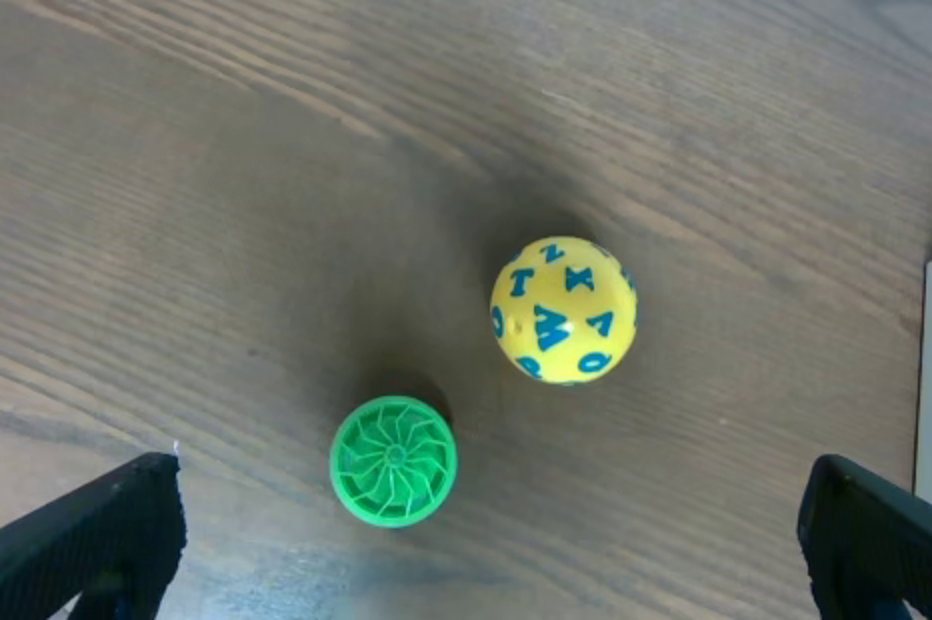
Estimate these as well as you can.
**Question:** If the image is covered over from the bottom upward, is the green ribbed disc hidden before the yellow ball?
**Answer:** yes

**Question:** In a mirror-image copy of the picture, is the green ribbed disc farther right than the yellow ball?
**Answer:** yes

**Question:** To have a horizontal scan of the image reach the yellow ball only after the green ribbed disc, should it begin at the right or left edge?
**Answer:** left

